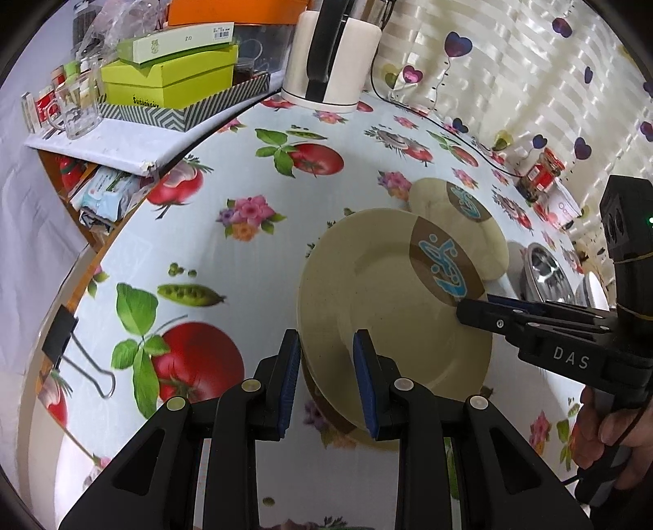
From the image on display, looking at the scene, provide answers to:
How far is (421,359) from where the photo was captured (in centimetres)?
14.3

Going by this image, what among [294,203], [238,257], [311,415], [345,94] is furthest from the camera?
[345,94]

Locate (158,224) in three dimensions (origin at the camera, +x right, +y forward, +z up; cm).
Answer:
(-14.9, 18.6, 4.5)

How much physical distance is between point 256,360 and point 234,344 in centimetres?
1.9

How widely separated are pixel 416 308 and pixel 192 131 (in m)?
0.343

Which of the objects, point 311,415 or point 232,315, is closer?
point 311,415

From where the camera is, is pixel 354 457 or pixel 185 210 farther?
pixel 185 210

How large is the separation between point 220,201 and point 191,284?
0.087 metres

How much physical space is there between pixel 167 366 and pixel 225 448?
0.121m

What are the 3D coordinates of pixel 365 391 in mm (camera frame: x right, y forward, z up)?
(15, 83, -43)

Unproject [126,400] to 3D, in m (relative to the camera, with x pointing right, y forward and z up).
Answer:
(-0.135, 0.114, -0.087)

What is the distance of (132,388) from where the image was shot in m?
0.120

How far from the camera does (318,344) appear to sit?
0.389ft

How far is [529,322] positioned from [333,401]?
106 millimetres

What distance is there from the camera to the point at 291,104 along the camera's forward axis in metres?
0.348

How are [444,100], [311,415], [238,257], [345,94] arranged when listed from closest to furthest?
[311,415], [238,257], [345,94], [444,100]

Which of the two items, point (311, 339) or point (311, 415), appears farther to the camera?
point (311, 415)

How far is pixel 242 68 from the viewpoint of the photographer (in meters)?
0.314

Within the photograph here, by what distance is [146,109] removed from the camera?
23.3cm

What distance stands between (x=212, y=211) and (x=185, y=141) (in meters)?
0.154

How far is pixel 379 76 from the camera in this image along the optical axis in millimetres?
422

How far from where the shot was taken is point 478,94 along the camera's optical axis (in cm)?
37.0

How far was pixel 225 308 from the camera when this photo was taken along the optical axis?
0.546ft
